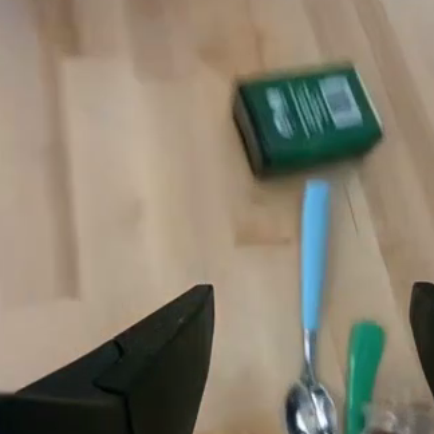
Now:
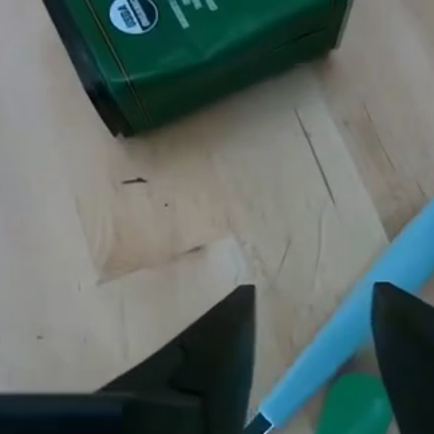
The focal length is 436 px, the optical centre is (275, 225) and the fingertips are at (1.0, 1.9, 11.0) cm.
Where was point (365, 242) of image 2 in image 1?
[370, 257]
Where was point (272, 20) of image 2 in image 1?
[345, 141]
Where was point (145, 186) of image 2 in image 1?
[264, 206]
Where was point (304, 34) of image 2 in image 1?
[356, 149]
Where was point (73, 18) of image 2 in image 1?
[259, 119]
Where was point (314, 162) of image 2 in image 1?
[350, 211]
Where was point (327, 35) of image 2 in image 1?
[365, 149]
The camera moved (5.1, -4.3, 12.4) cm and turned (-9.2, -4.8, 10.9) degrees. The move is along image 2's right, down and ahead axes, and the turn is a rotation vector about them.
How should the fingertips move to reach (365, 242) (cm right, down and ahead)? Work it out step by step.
Same point in image 1: (370, 257)
Lens distortion: small
With the camera's turn undone = (370, 257) rotated by (9.2, 4.8, -10.9) degrees = (407, 165)
Disparity in y = 165 − 242 = -77 px
Pixels from centre = 165 − 225 = -60 px
Depth = (focal length × move down − pixels from centre × move ahead) / disparity = (436 × (-4.3) − (-60) × 12.4) / (-77) = (-1874.8 − (-744)) / (-77) = -1130.8 / (-77) = 14.7 cm
Right of the camera = (x − centre x) × depth / focal length = (365 − 275) × 14.7 / 436 = 3.0 cm
Down from the camera = (y − centre y) × depth / focal length = (242 − 225) × 14.7 / 436 = 0.6 cm
From the fingertips = (right, down, depth) − fingertips = (3.0, 0.6, 14.7) − (1.0, 1.9, 11.0) = (2.0, -1.3, 3.7) cm
If I closed now, would that point be between the fingertips? no
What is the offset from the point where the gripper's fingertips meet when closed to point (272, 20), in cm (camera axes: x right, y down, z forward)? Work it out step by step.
Same point in image 1: (345, 141)
Lens distortion: small
With the camera's turn undone = (345, 141) rotated by (9.2, 4.8, -10.9) degrees = (362, 47)
Disparity in x = 362 − 272 = 90 px
Pixels from centre = 362 − 275 = 87 px
Depth = (focal length × move right − pixels from centre × move ahead) / disparity = (436 × 5.1 − 87 × 12.4) / 90 = (2223.6 − 1078.8) / 90 = 1144.8 / 90 = 12.7 cm
Right of the camera = (x − centre x) × depth / focal length = (272 − 275) × 12.7 / 436 = -0.1 cm
Down from the camera = (y − centre y) × depth / focal length = (20 − 225) × 12.7 / 436 = -6.0 cm
From the fingertips = (right, down, depth) − fingertips = (-0.1, -6.0, 12.7) − (1.0, 1.9, 11.0) = (-1.1, -7.9, 1.7) cm
If I closed now, would that point be between the fingertips? no
